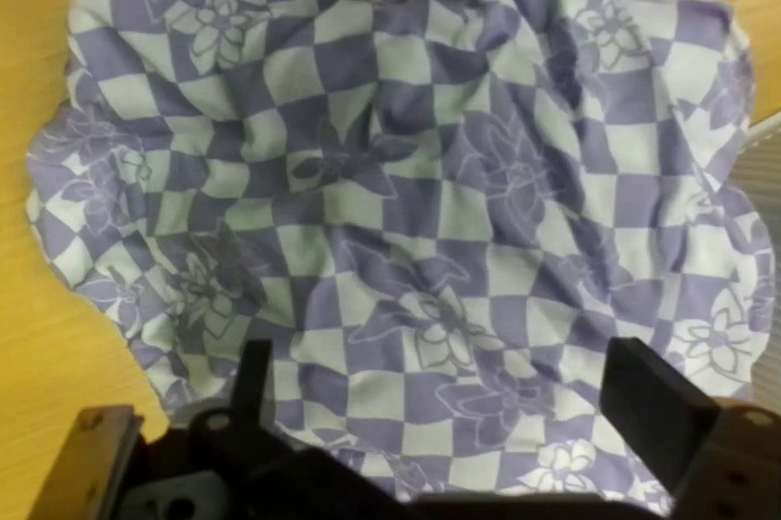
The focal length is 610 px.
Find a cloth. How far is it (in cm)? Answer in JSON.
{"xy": [402, 187], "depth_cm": 16.4}
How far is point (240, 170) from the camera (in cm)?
19.1
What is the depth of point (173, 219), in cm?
19.7
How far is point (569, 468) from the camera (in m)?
0.18
